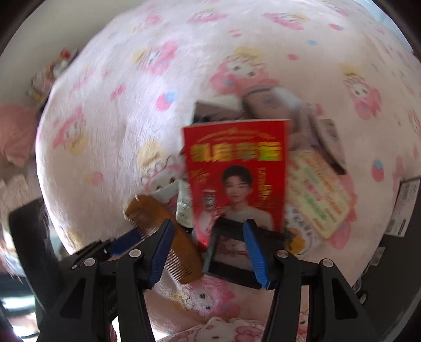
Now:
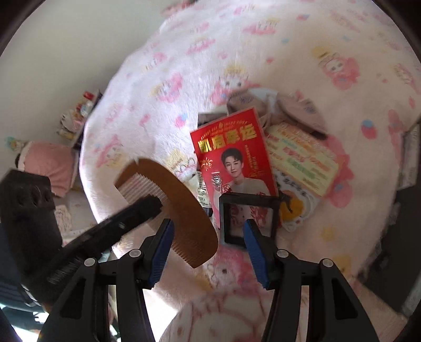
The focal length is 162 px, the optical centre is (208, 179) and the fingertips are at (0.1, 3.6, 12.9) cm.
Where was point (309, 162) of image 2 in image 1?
[325, 202]
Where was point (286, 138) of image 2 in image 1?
[309, 168]
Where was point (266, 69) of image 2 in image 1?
[286, 66]
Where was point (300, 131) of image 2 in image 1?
[325, 163]
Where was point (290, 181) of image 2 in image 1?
[300, 219]
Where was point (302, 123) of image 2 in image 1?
[328, 152]
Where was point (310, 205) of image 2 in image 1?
[312, 245]
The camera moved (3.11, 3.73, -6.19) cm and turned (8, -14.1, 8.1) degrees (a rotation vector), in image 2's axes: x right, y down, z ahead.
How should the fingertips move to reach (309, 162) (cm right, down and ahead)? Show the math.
Same point in image 1: (325, 202)
Lens distortion: too large to triangulate
Depth by eye: about 16.0 cm
Right of the camera: about 11.6 cm
Down from the camera: about -2.0 cm
Offset = (right, down, depth) - fingertips = (11.6, -2.0, 16.0) - (0.1, 3.6, 12.9) = (11.5, -5.6, 3.1) cm
Between the fingers? no
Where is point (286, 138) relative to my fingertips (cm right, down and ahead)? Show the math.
Same point in image 1: (309, 168)
Lens distortion: significant, but it mostly cancels in the depth
Without the rotation = (309, 168) rotated by (-8, 14.1, -8.1) degrees = (373, 170)
Parallax in x = 373 - 286 = 87 px
Pixels from centre = 373 - 208 = 165 px
Depth = (focal length * move right - pixels from centre * move ahead) / parallax = (162 * 3.11 - 165 * (-6.19)) / 87 = (503.82 - (-1021.35)) / 87 = 1525.17 / 87 = 17.5 cm
Right of the camera: about 9.3 cm
Down from the camera: about -5.0 cm
Offset = (right, down, depth) - fingertips = (9.3, -5.0, 17.5) - (0.1, 3.6, 12.9) = (9.2, -8.6, 4.6) cm
Between the fingers? no
